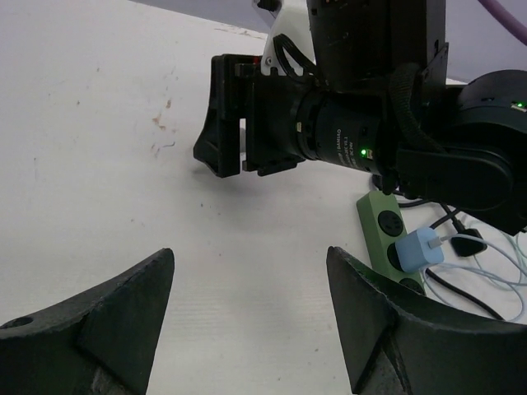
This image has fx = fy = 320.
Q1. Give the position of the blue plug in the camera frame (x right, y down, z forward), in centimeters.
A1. (16.7, 5.5, 35.5)

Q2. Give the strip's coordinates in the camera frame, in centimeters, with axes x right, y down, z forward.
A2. (14.7, 3.1, 40.5)

